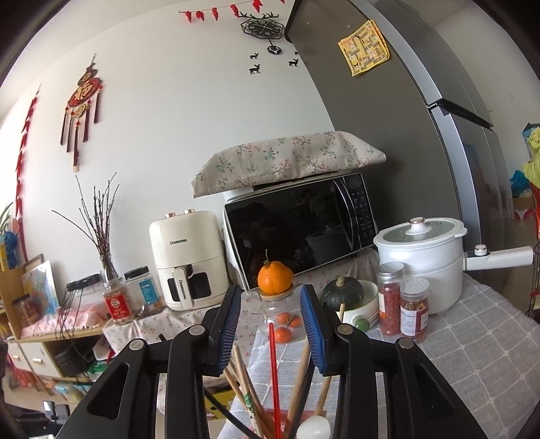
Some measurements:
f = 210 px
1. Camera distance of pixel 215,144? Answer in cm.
80.9 cm
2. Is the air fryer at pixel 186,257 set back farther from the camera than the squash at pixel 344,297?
Yes
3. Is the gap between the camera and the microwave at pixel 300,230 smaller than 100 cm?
Yes
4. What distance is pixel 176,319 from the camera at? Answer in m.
0.537 m
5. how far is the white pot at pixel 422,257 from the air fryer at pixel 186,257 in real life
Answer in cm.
57.4 cm
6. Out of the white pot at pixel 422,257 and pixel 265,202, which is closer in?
The white pot at pixel 422,257
